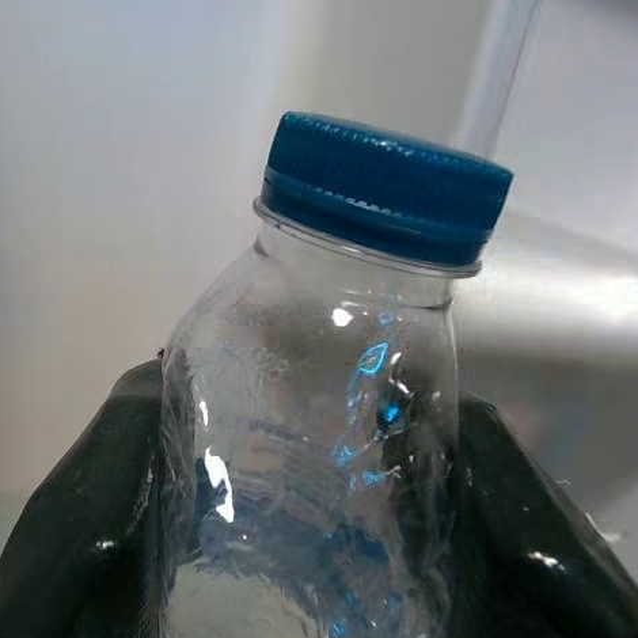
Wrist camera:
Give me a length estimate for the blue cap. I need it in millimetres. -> Maybe 29 mm.
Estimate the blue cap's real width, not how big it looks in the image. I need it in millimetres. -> About 14 mm across.
